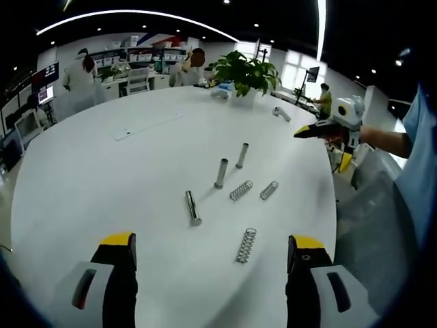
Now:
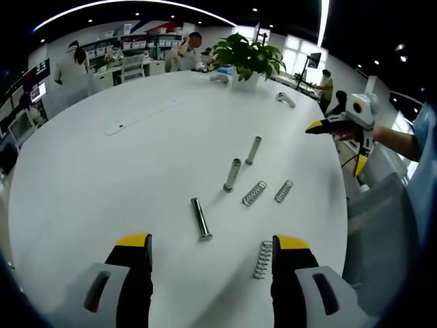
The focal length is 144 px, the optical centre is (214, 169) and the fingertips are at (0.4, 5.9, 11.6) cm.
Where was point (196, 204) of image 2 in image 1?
[190, 196]
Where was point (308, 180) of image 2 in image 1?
[295, 182]
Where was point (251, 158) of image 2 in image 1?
[241, 162]
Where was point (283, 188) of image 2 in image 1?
[269, 188]
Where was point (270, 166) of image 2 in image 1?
[258, 169]
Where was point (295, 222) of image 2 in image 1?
[279, 217]
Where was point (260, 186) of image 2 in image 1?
[247, 185]
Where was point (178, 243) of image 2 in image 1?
[172, 227]
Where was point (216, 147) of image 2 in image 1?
[211, 153]
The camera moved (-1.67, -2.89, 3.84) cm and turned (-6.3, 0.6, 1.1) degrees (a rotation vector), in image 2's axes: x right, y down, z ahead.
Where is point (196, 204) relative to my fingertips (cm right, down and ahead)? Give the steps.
In image 1: (190, 196)
Lens distortion: small
Without the rotation = (190, 196) rotated by (6.3, -0.6, -1.1) degrees = (189, 180)
Parallax in y = 180 − 204 = -24 px
Pixels from centre = 180 − 169 = 11 px
Depth = (focal length × move down − pixels from centre × move ahead) / parallax = (144 × (-2.89) − 11 × 3.84) / (-24) = (-416.16 − 42.24) / (-24) = -458.4 / (-24) = 19.1 cm
Right of the camera ≈ -2.4 cm
Down from the camera ≈ 4.8 cm
Offset = (right, down, depth) − fingertips = (-2.4, 4.8, 19.1) − (0.4, 5.9, 11.6) = (-2.8, -1.1, 7.5) cm
Between the fingers? no
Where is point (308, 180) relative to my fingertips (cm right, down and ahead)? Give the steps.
In image 1: (295, 182)
Lens distortion: too large to triangulate
Depth by eye ≈ 26.6 cm
Right of the camera ≈ 20.4 cm
Down from the camera ≈ 2.4 cm
Offset = (right, down, depth) − fingertips = (20.4, 2.4, 26.6) − (0.4, 5.9, 11.6) = (20.0, -3.5, 15.0) cm
Between the fingers? no
